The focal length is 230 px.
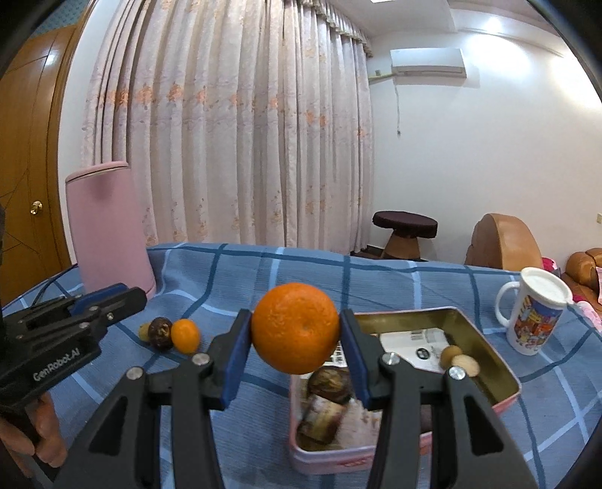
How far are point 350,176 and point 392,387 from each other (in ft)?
7.146

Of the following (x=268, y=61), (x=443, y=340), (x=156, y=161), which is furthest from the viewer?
(x=268, y=61)

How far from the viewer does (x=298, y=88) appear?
1.302 m

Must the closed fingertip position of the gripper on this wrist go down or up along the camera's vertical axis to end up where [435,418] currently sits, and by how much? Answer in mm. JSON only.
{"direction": "down", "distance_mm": 20}

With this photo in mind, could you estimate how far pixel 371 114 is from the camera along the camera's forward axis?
201.3cm

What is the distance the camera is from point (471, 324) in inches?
7.56

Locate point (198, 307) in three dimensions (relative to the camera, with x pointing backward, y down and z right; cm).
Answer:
(-30.3, 7.2, -13.6)

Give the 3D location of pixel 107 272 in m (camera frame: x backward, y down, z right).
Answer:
(-0.257, 0.022, -0.276)

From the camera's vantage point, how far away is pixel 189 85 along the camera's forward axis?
0.833 metres

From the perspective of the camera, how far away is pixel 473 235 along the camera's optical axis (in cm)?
153.5

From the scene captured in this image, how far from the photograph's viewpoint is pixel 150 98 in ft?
2.289

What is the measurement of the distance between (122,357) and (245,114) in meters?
1.314

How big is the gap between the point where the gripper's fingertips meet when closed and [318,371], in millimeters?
84

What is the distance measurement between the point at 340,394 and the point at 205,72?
1.364 m

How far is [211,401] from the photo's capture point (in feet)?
0.197

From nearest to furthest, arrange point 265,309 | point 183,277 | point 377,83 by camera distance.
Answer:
1. point 265,309
2. point 183,277
3. point 377,83

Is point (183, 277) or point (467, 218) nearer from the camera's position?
point (183, 277)

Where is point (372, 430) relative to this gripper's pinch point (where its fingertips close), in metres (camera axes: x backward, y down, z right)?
(-0.013, 0.107, 0.064)

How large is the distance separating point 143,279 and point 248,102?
1212 millimetres

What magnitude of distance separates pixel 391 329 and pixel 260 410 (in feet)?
0.560

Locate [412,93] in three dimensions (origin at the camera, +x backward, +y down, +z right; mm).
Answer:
(-1741, -1742, 1253)

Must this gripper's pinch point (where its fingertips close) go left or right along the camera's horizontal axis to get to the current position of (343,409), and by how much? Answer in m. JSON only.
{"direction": "right", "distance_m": 0.034}

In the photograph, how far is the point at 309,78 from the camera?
135.7cm

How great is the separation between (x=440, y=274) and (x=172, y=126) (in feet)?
3.715

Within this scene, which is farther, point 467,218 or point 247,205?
point 467,218

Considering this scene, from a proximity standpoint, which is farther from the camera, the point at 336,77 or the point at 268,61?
the point at 336,77

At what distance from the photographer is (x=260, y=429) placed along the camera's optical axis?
14.6 centimetres
